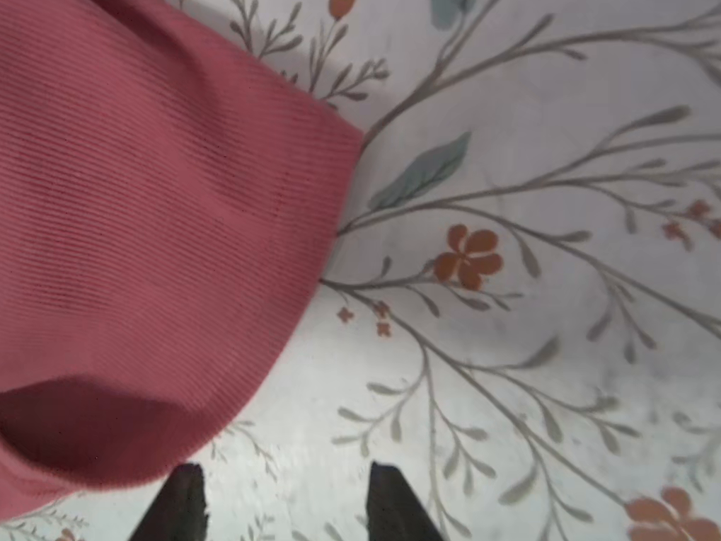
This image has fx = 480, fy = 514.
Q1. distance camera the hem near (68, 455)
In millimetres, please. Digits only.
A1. 144

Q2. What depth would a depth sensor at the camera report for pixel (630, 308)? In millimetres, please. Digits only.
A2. 124

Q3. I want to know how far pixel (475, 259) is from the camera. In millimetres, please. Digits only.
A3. 126

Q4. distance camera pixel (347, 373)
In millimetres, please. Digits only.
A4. 137

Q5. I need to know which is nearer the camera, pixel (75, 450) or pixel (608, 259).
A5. pixel (608, 259)

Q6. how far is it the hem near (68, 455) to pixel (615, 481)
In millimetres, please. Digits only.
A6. 154

